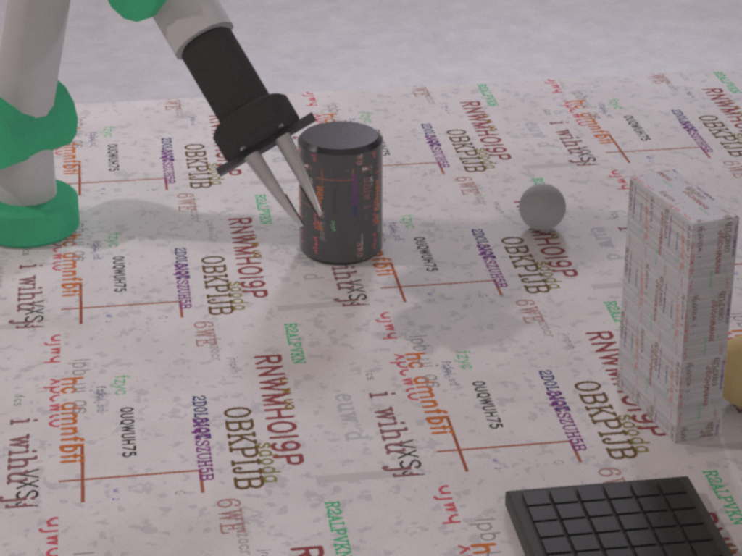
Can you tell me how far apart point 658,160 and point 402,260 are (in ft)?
1.139

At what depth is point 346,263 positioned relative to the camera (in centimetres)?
159.9

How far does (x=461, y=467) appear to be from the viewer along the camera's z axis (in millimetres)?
1303

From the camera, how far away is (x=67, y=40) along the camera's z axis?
162.12 inches

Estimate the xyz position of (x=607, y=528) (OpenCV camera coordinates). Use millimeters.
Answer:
(156, 165, 1203)

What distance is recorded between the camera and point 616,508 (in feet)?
4.016

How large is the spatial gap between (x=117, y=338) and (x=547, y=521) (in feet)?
1.427

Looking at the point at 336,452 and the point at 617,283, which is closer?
the point at 336,452

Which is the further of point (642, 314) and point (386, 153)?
point (386, 153)

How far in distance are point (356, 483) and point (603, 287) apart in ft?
1.227

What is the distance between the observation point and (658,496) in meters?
1.241

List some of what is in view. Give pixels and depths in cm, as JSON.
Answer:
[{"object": "ball", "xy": [542, 206], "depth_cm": 164.3}, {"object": "can", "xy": [342, 192], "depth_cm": 156.9}]

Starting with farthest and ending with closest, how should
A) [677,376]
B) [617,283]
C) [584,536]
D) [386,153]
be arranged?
[386,153], [617,283], [677,376], [584,536]

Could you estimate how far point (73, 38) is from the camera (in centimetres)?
413.2

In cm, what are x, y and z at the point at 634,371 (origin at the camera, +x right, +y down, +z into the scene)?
(19.9, 7.1, 137.6)

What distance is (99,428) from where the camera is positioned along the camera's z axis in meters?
1.353

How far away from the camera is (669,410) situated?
4.370ft

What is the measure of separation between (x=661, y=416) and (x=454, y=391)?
16.2cm
